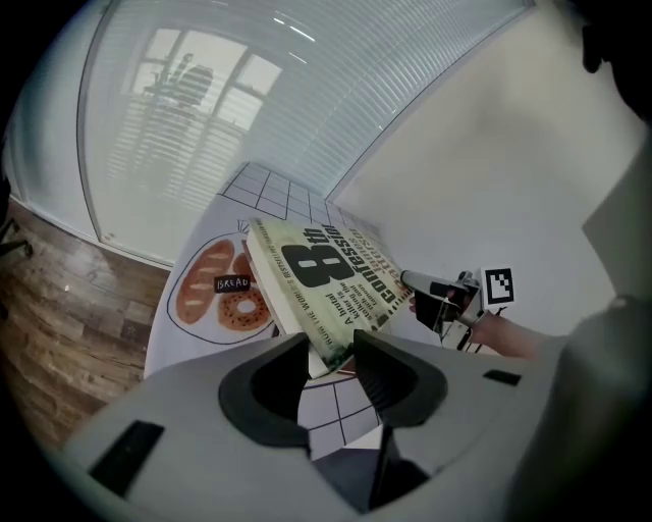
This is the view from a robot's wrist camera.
depth offset the spot at pixel <390, 228> relative to the spot at pixel <447, 242> - 20.0 cm
additional distance the spot at pixel <249, 161> beyond the spot at pixel <317, 400> - 21.0 cm
depth at the spot at pixel <245, 212> - 26.0 cm
range to the spot at pixel <431, 175> - 50.8 cm
the spot at pixel <431, 175> → the spot at pixel <317, 400> length - 76.6 cm
range to the spot at pixel <399, 217> - 61.4 cm
distance the spot at pixel <399, 217> to the spot at pixel <390, 228> - 6.3 cm
estimated 3D distance, the spot at pixel <447, 242> to the spot at pixel <245, 212> - 58.8 cm
